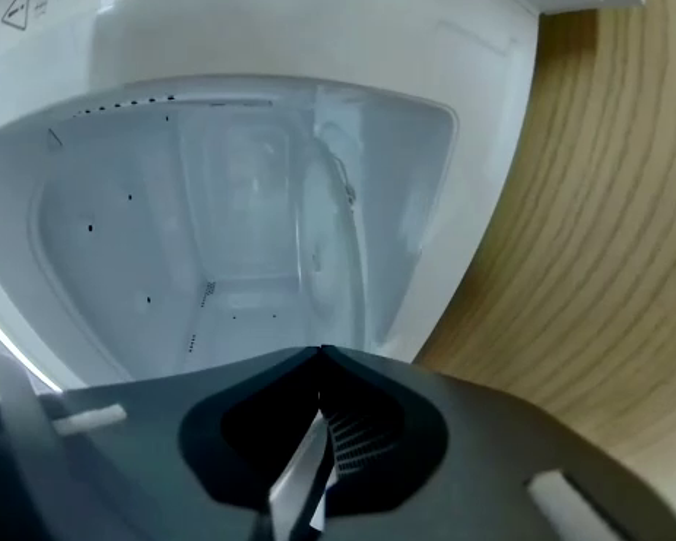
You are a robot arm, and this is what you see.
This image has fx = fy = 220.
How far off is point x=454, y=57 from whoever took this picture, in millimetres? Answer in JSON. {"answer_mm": 34}
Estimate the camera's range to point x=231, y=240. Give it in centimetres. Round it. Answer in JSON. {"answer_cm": 29}
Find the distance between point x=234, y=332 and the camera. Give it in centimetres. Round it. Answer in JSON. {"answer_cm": 28}
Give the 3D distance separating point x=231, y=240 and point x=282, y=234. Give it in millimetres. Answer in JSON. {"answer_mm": 74}
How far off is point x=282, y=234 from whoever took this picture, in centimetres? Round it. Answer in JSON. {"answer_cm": 30}
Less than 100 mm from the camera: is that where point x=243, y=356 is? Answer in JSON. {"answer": false}
